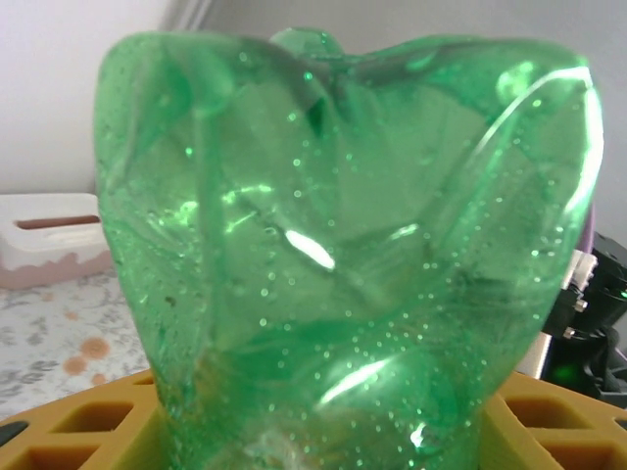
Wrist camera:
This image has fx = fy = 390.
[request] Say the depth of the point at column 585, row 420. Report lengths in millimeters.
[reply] The depth is 63 millimeters.
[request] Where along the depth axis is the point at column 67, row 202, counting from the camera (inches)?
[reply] Close to 25.7 inches.
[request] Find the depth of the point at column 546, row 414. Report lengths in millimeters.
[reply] The point at column 546, row 414 sits about 71 millimeters away.
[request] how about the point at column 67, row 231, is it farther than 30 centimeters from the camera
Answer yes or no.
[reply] yes
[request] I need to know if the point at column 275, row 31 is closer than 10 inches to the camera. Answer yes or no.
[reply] no
